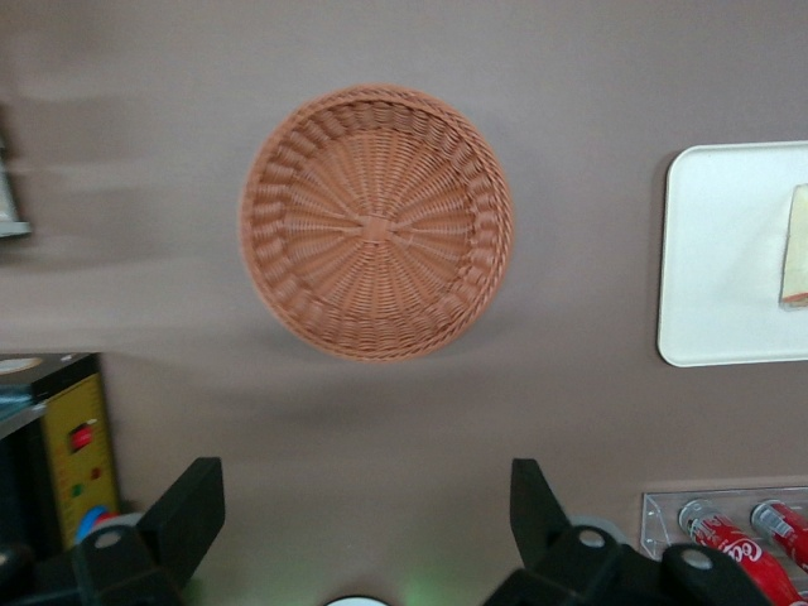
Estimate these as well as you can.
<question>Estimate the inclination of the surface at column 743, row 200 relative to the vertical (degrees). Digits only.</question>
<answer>90</answer>
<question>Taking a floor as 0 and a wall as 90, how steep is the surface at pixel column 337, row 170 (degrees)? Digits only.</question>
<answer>3</answer>
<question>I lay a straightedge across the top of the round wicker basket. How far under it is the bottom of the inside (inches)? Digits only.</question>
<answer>1.9</answer>
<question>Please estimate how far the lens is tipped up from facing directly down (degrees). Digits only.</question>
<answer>11</answer>
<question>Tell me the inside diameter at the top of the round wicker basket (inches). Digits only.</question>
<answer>10.7</answer>
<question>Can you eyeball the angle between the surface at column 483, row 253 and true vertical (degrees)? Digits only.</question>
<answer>39</answer>
